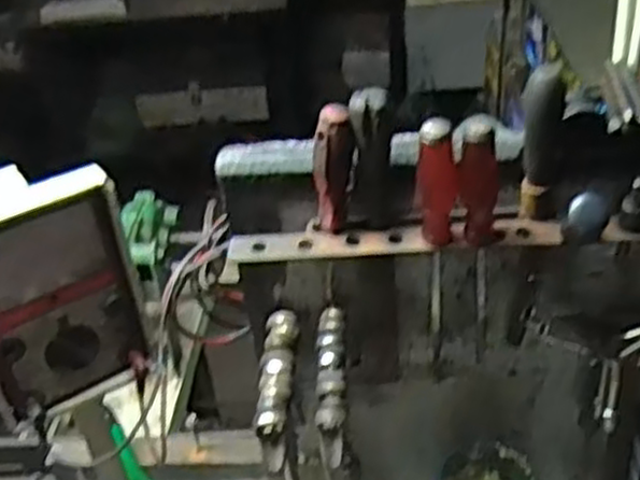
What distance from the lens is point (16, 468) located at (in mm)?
914

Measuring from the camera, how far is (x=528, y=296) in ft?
2.059

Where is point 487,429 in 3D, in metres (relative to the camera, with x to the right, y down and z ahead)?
(0.154, 0.174, 0.742)

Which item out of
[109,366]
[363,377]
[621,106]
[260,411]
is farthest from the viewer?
[363,377]

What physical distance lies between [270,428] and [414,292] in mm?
159

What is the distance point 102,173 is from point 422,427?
0.371 meters

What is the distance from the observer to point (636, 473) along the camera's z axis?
0.713m

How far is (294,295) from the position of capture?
64.3cm

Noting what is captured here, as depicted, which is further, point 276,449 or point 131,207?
point 131,207

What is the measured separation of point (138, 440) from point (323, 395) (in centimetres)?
27.8

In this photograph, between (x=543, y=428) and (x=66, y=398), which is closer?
(x=66, y=398)

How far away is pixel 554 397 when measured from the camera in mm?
708

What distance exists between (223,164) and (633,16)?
0.978ft

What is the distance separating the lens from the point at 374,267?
2.010 ft

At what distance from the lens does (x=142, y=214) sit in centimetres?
107.3

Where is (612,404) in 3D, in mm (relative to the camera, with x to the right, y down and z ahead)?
(234, 131, 645)

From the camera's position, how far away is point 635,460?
0.710m

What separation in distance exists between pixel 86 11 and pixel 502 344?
243.4 cm

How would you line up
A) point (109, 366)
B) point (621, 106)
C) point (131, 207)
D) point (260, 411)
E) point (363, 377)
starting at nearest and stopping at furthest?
point (621, 106), point (260, 411), point (109, 366), point (363, 377), point (131, 207)

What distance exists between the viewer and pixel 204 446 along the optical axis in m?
0.794

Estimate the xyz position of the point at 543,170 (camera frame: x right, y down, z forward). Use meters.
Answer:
(0.150, -0.047, 0.542)

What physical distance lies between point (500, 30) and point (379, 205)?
123.0cm

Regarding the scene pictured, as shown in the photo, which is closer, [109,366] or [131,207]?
[109,366]
